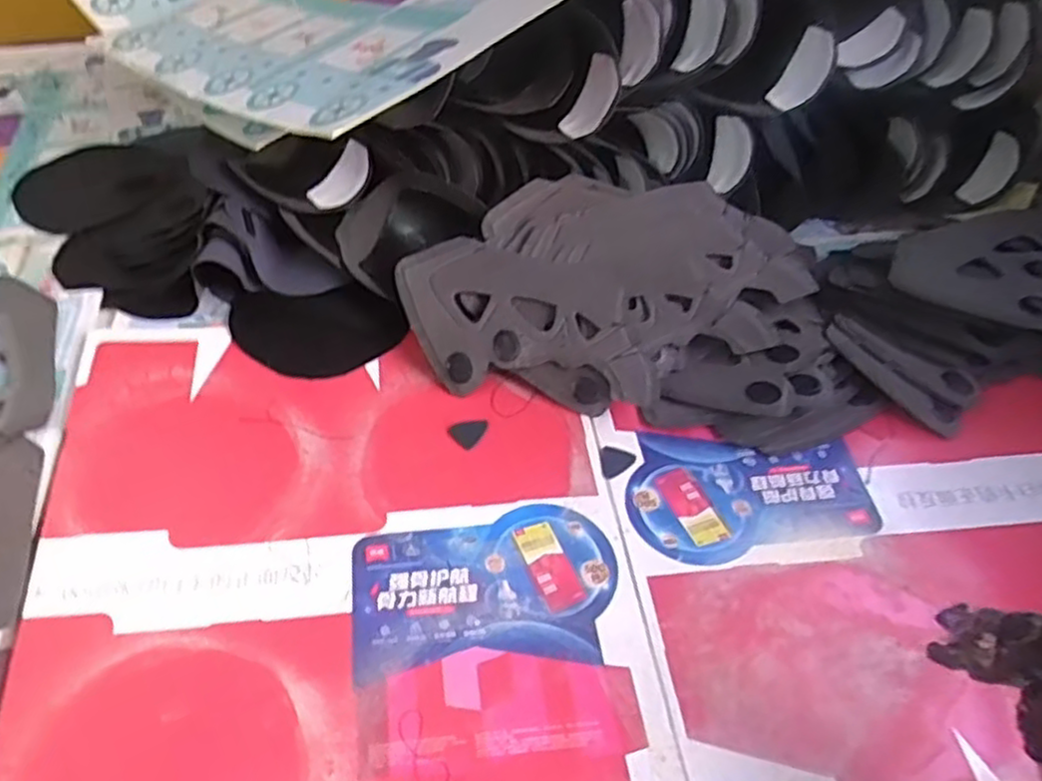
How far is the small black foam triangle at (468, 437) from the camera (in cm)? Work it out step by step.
Edge pixels: (447, 429), (488, 429)
True size ~ 3.1 cm
Size in the image = 488 - 447 = 41 px
Focal length ~ 740 px
Distance from the camera = focal length * true size / size in the image = 740 * 3.1 / 41 = 56.0 cm
